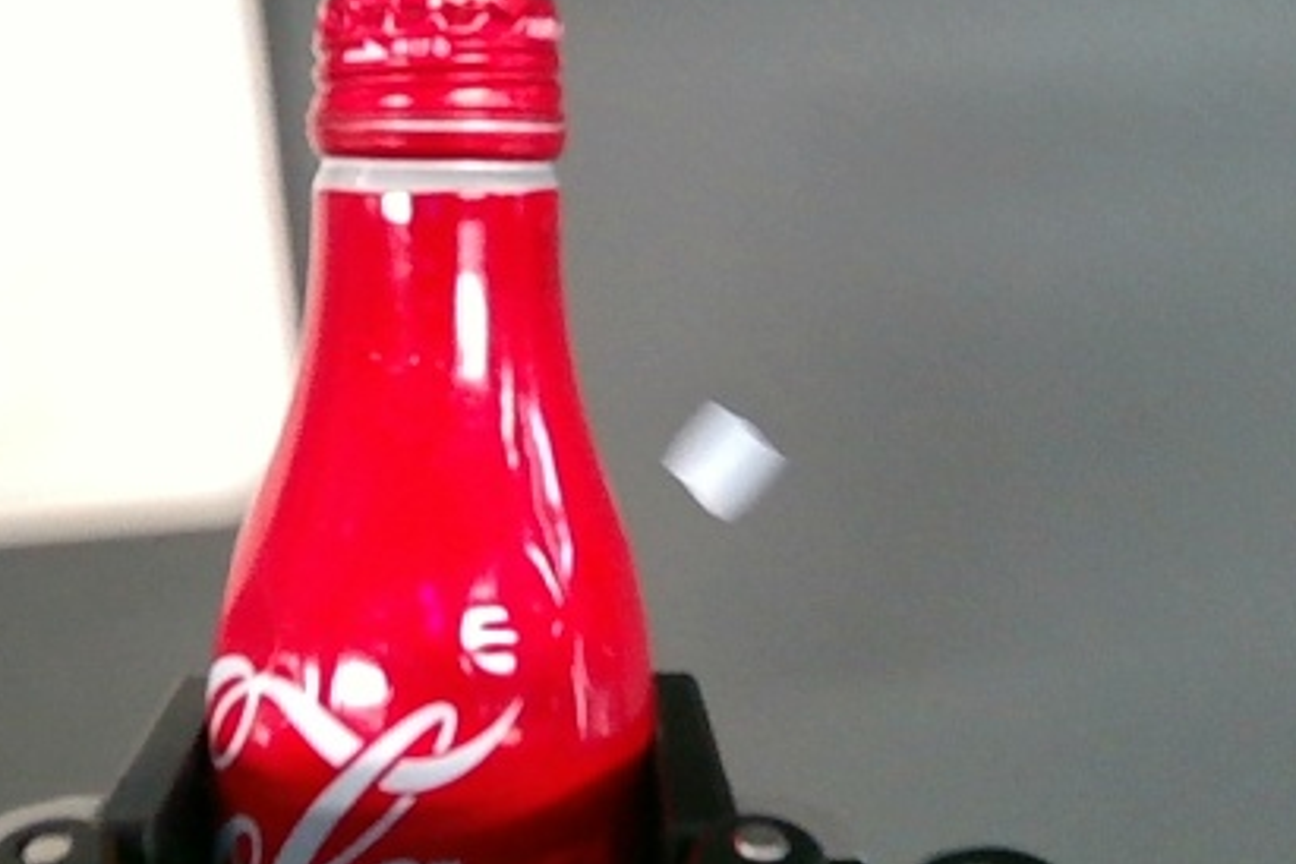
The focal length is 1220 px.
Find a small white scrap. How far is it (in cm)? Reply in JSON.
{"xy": [723, 461], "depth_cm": 39.5}
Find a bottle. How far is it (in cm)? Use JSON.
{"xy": [430, 600], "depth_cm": 11.9}
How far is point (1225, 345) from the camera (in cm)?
39.7
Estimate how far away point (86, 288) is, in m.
0.367
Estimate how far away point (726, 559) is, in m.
0.403
